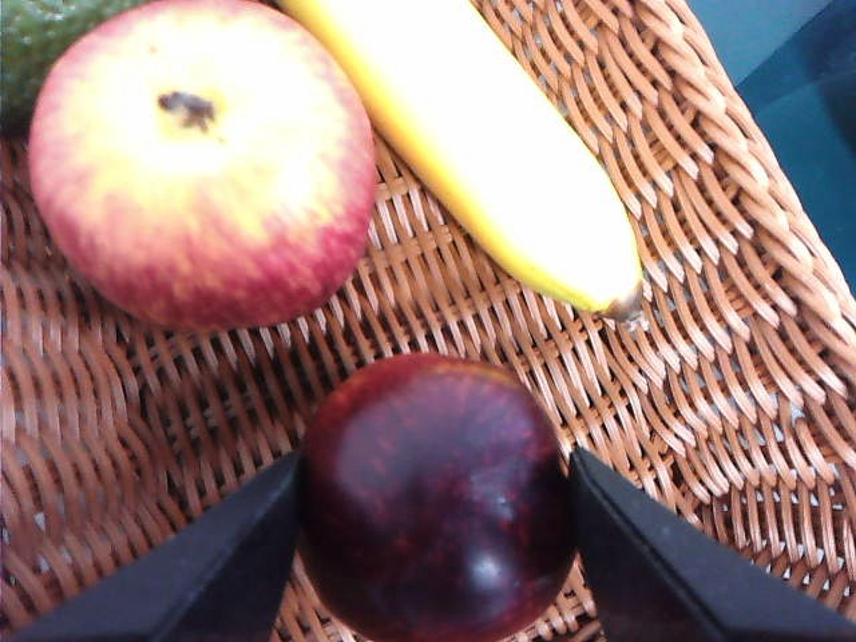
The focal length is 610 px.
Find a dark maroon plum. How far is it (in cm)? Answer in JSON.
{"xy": [438, 511], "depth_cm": 10.0}
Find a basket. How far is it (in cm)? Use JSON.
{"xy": [720, 408], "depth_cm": 16.2}
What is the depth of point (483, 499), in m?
0.102
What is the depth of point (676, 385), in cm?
17.0
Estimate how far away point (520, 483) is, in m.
0.105
